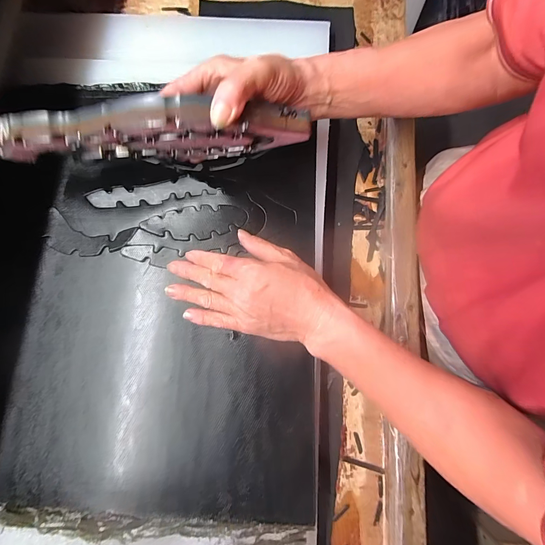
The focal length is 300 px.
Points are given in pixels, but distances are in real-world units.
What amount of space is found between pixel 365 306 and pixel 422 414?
14.4cm

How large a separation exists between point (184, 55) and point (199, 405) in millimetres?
453

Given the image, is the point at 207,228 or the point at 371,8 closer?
the point at 207,228

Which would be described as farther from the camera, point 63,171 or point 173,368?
point 63,171

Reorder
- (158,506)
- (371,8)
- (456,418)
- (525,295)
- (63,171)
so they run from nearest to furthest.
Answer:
(525,295) < (456,418) < (158,506) < (63,171) < (371,8)

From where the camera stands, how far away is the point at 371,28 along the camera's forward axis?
452mm

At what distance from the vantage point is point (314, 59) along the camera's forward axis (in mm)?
280

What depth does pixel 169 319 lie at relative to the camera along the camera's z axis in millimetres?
331

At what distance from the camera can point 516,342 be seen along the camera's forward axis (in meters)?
0.26

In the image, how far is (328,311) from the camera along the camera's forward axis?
0.964 feet

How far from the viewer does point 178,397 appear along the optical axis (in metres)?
0.32

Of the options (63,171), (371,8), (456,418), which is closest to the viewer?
(456,418)

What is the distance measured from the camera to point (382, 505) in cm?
35.4

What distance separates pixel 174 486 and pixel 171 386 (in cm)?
9.3

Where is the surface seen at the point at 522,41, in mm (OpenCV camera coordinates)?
(212, -198, 262)

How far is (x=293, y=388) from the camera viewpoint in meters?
0.33

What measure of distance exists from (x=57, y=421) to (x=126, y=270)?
17.2 centimetres

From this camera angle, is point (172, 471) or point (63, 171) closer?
point (172, 471)

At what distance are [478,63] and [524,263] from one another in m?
0.21

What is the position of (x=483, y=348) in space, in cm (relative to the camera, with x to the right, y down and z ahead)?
(19.5, 7.0, 30.0)

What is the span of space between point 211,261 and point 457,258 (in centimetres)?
23.7

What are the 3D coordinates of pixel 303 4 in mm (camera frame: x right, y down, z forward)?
(46, -411, 446)

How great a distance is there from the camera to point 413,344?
36.0 cm
